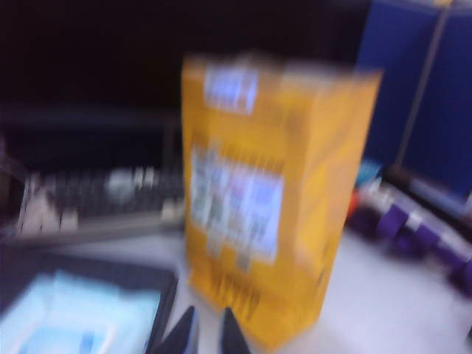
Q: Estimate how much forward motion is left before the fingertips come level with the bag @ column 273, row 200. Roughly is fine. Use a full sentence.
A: For the fingertips to be even with the bag @ column 273, row 200, the arm must advance 7 in.
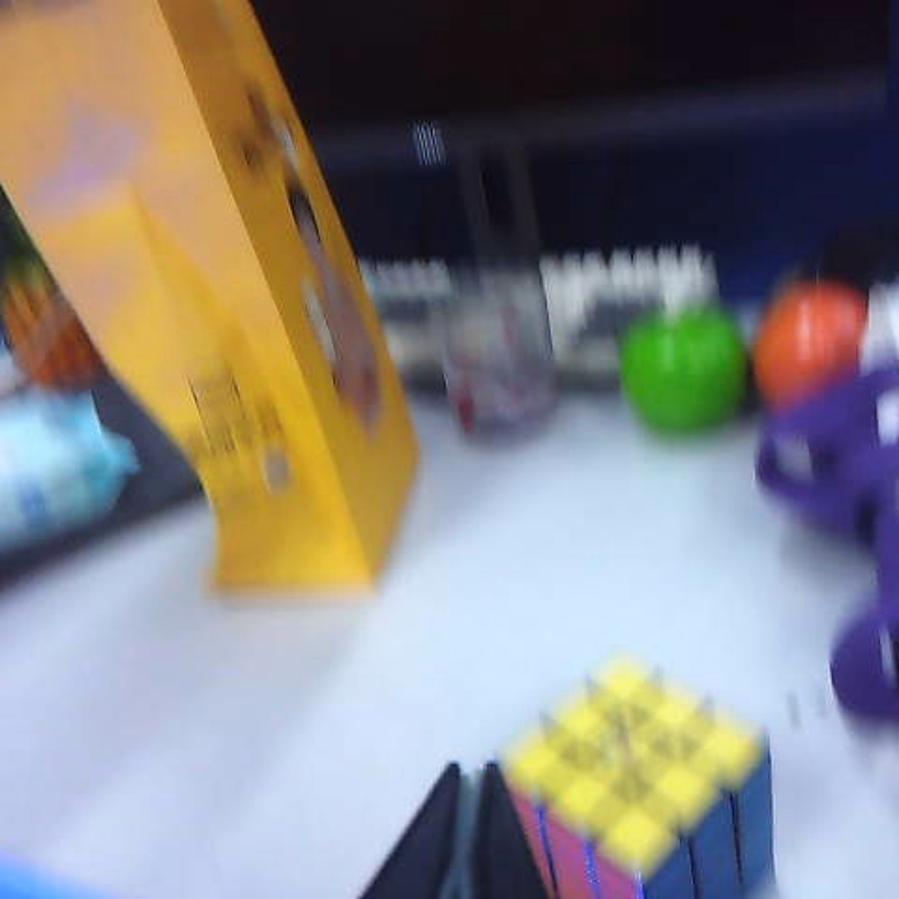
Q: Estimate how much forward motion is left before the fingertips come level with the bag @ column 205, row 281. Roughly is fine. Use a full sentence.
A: For the fingertips to be even with the bag @ column 205, row 281, the arm must advance 11 in.
